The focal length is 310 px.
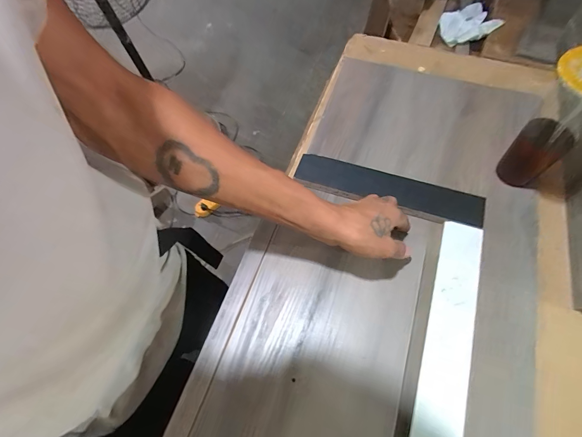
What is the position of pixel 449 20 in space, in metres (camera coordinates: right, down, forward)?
(0.721, -0.895, 1.390)

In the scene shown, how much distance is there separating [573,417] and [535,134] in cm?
36.3

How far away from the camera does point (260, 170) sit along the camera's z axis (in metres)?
0.31

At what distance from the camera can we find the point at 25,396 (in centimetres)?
22.1

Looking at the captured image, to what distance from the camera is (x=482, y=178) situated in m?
0.48

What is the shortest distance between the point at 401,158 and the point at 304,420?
43.2 cm

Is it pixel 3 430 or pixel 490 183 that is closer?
pixel 3 430

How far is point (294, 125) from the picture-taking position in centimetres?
166.7

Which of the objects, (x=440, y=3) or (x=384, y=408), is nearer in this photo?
(x=384, y=408)

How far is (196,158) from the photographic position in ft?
0.97

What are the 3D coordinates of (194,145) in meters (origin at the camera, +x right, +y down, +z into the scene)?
(-0.089, -0.068, 0.295)

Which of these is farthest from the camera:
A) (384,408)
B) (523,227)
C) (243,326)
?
(523,227)

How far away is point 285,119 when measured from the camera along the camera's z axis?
1.69 meters

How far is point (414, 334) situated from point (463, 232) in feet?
0.53

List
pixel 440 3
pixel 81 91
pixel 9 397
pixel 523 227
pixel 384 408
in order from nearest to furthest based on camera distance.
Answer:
pixel 9 397, pixel 81 91, pixel 384 408, pixel 523 227, pixel 440 3

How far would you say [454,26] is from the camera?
1361 mm

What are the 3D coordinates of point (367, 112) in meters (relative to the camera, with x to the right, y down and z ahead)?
(0.142, -0.194, 0.567)

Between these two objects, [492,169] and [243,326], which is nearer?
[243,326]

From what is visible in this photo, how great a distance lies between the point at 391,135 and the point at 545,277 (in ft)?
1.06

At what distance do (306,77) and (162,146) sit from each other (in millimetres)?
1719

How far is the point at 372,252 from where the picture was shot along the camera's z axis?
1.060ft

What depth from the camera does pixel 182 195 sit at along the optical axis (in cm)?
140.9

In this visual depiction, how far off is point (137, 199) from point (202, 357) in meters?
0.21
